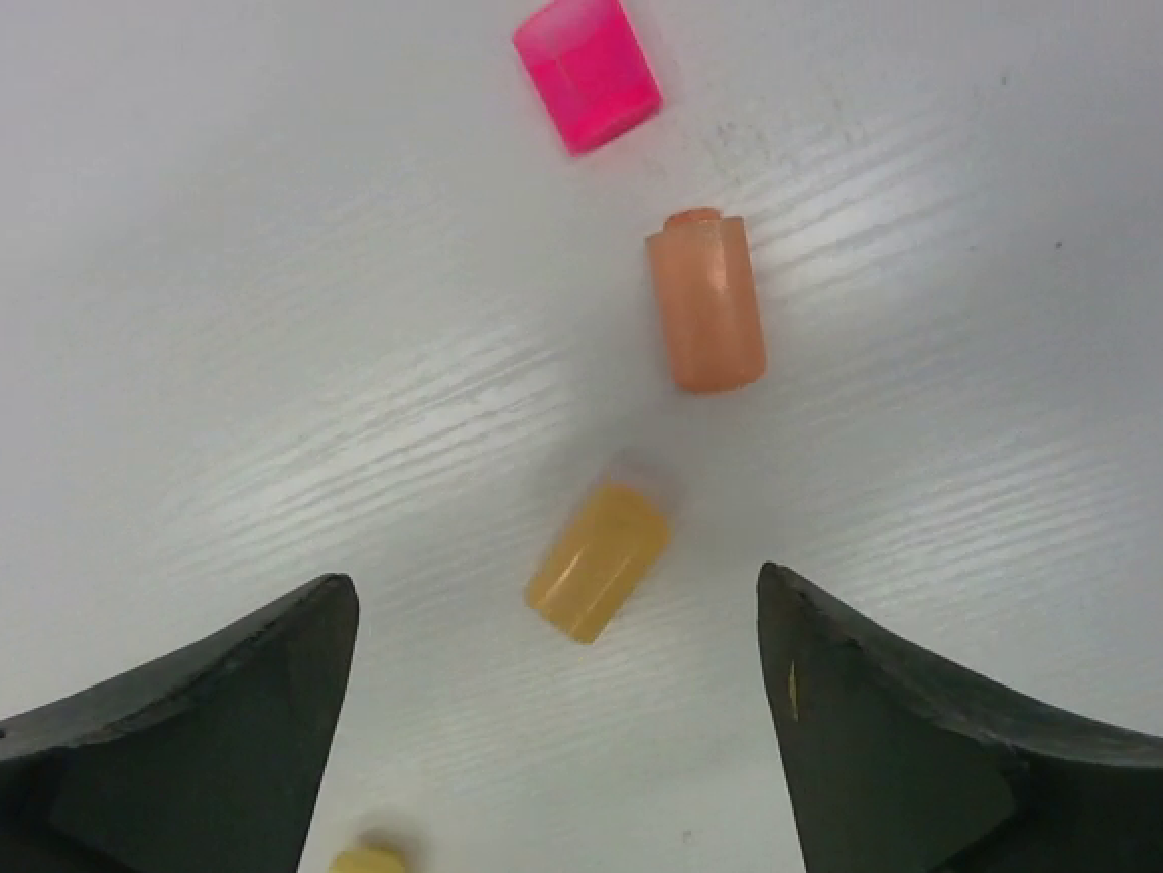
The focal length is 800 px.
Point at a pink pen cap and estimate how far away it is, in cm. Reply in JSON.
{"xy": [585, 61], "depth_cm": 19.0}
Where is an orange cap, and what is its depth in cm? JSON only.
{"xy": [702, 269], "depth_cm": 18.9}
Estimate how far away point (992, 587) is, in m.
0.213
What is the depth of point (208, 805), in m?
0.090
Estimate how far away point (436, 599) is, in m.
0.235
